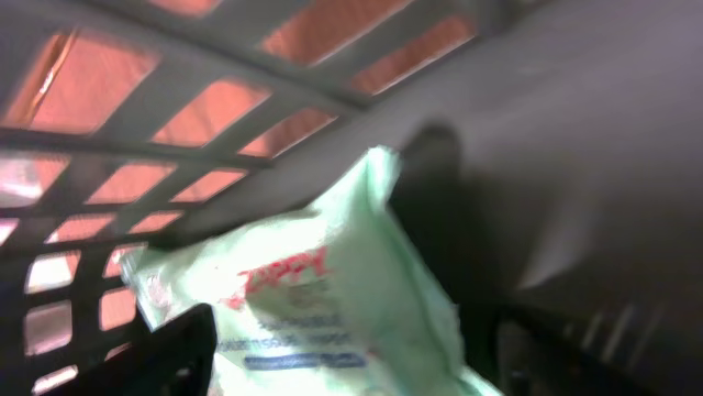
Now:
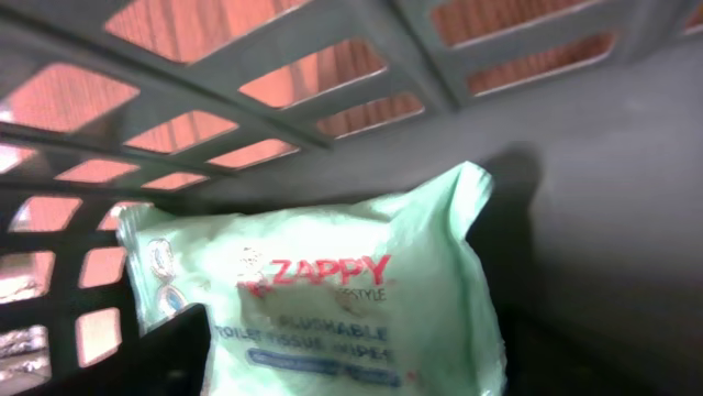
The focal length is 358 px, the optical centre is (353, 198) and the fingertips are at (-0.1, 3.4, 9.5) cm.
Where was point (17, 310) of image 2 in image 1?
[52, 358]
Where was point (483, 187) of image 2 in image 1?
[391, 165]
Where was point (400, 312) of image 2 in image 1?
[346, 297]
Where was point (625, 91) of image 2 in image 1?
[513, 60]
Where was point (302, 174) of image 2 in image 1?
[259, 193]
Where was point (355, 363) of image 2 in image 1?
[326, 351]
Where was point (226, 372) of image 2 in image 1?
[232, 383]
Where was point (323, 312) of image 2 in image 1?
[288, 311]
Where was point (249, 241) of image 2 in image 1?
[218, 260]
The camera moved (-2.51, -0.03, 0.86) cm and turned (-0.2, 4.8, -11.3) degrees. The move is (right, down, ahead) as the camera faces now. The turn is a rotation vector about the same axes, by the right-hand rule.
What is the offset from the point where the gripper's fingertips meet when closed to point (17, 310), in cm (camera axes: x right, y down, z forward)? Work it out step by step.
Same point in image 1: (52, 358)
Lens distortion: small
Corrected for the turn = (52, 358) rotated by (0.2, -4.8, 11.3) degrees = (-31, 300)
Shift in x = -31 - 17 = -48 px
Pixels from centre = -31 - 353 = -384 px
Depth = (focal length · move right - pixels from centre · move ahead) / shift = (358 · (-2.51) - (-384) · 0.86) / (-48) = (-898.58 - (-330.24)) / (-48) = -568.34 / (-48) = 11.8 cm
Right of the camera ≈ -11.2 cm
Down from the camera ≈ 3.8 cm
Offset = (right, down, depth) - fingertips = (-11.2, 3.8, 11.8) - (-0.1, 3.4, 9.5) = (-11.1, 0.4, 2.3) cm
Between the fingers? no
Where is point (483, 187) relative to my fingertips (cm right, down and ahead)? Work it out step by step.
Same point in image 1: (391, 165)
Lens distortion: small
Corrected for the turn = (391, 165) rotated by (0.2, -4.8, 11.3) degrees = (367, 169)
Shift in x = 367 - 483 = -116 px
Pixels from centre = 367 - 353 = 14 px
Depth = (focal length · move right - pixels from centre · move ahead) / shift = (358 · (-2.51) - 14 · 0.86) / (-116) = (-898.58 - 12.04) / (-116) = -910.62 / (-116) = 7.9 cm
Right of the camera = (x - centre x) · depth / focal length = (483 - 353) · 7.9 / 358 = 2.9 cm
Down from the camera = (y - centre y) · depth / focal length = (187 - 198) · 7.9 / 358 = -0.2 cm
Offset = (right, down, depth) - fingertips = (2.9, -0.2, 7.9) - (-0.1, 3.4, 9.5) = (3.0, -3.6, -1.6) cm
Between the fingers? no
